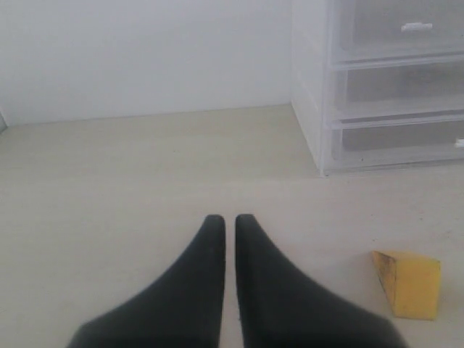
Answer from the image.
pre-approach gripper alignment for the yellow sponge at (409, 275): 0.14 m right and 0.11 m down
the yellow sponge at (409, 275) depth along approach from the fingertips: 0.13 m
